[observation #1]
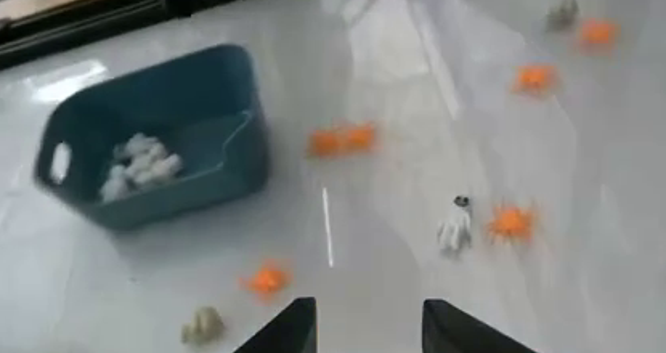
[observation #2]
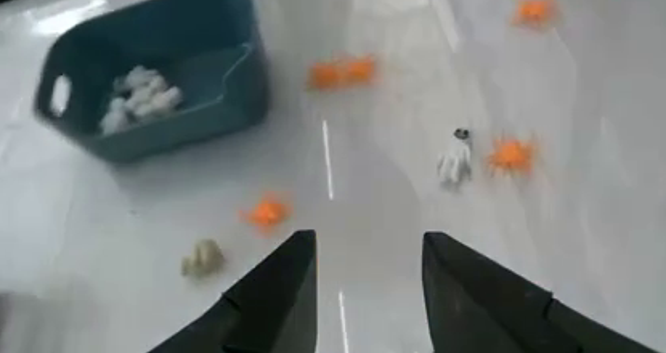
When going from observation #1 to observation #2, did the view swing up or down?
Down.
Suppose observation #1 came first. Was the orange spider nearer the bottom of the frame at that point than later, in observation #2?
Yes.
